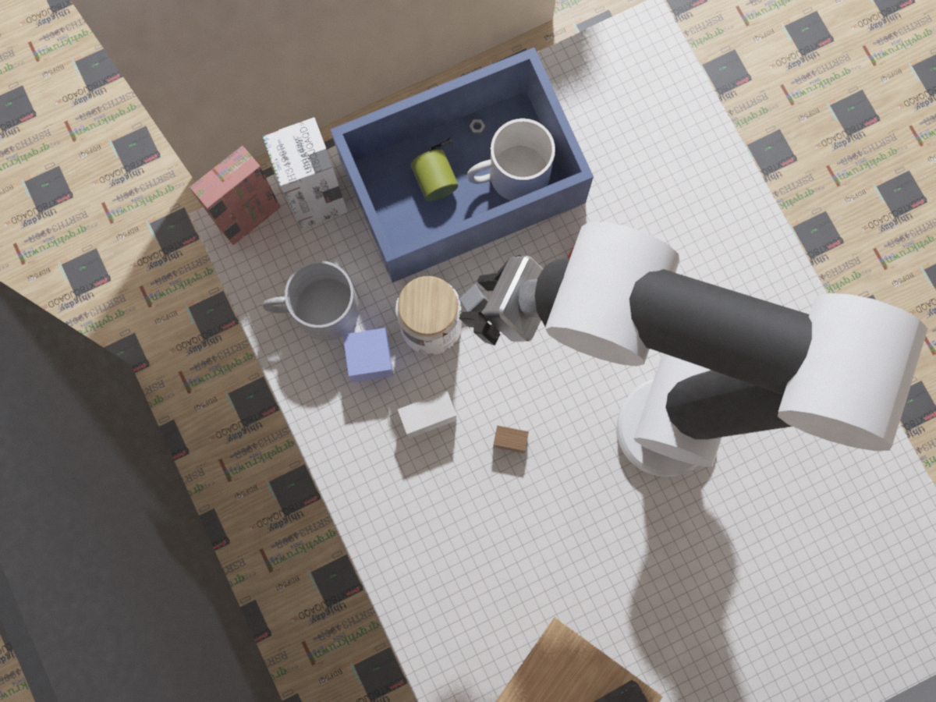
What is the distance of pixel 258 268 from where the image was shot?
5.932 ft

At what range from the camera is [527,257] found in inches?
52.94

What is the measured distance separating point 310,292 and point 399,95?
0.853m

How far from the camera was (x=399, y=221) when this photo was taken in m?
1.817

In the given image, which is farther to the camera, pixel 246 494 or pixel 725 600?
pixel 246 494

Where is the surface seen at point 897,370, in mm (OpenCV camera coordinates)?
(370, 17, 1097)

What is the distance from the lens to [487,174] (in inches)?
72.00

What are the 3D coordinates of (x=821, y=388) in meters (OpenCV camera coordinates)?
(0.304, 0.032, 1.096)

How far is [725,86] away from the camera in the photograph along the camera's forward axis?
99.68 inches

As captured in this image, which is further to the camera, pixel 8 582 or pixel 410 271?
pixel 410 271

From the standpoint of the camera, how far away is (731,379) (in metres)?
1.333

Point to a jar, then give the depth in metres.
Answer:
(429, 315), 1.661 metres

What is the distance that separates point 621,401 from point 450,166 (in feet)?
1.364

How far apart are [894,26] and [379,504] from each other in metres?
1.532

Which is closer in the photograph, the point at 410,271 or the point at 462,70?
the point at 410,271

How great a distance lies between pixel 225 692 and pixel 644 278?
41.43 inches

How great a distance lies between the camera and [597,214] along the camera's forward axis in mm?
1821

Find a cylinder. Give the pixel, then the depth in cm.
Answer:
(434, 175), 177.6 cm

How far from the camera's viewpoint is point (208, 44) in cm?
200.1
